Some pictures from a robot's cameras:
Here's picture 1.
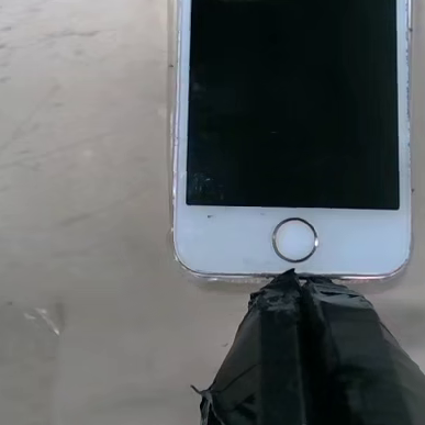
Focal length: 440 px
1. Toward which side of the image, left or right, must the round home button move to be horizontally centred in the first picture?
left
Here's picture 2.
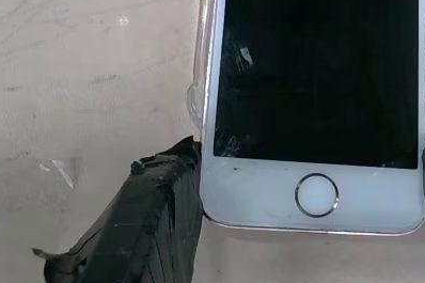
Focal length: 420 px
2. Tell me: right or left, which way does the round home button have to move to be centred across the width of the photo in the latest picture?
left
